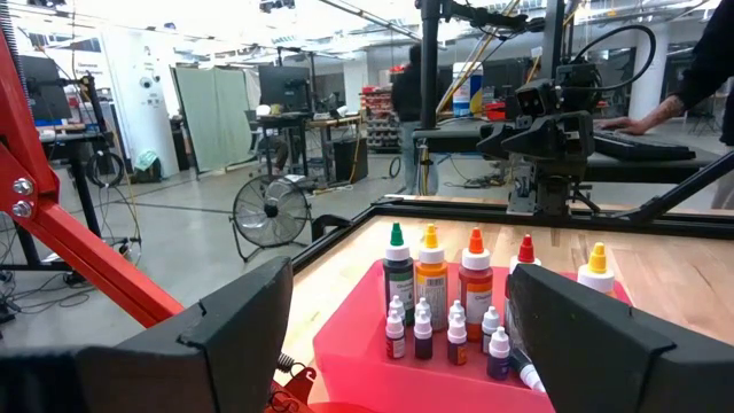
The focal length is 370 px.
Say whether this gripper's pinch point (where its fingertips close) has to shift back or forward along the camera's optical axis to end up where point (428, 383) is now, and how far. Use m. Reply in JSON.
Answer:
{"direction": "forward", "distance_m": 0.159}

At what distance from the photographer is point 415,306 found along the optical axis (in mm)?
413

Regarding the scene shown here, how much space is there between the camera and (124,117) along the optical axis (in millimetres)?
4379

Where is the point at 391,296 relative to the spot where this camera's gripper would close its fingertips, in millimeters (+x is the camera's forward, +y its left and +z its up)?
(322, -15, -81)

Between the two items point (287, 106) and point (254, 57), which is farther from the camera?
point (254, 57)

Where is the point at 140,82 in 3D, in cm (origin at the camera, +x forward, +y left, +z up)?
(447.4, 279.4, 156.3)

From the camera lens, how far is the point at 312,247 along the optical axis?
71.7 cm

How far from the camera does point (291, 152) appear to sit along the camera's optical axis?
3.992 metres

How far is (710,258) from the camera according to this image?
0.620 m

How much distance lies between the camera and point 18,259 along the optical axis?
2426 millimetres

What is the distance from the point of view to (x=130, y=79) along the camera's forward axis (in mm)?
4397

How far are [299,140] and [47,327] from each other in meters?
2.696

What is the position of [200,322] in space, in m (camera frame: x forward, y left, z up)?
(0.065, 0.030, -0.020)

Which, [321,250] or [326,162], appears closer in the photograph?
[321,250]

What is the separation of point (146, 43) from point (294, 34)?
71.89 inches

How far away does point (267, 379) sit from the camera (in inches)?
3.36

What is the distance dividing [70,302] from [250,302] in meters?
2.593

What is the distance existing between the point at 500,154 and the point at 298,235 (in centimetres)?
226.0

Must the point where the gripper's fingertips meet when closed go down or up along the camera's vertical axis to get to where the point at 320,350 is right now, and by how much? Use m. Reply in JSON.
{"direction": "down", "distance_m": 0.111}

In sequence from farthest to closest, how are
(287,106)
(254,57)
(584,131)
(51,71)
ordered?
(254,57) → (287,106) → (51,71) → (584,131)

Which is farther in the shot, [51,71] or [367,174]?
[367,174]

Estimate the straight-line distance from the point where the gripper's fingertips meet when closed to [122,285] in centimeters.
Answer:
19.0

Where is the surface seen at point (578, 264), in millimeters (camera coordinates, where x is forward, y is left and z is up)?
(647, -365, -94)

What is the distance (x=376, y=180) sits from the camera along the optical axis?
4.306 meters

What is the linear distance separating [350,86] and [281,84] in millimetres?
1412

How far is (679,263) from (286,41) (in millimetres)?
5353

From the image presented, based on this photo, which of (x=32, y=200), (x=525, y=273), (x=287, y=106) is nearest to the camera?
(x=525, y=273)
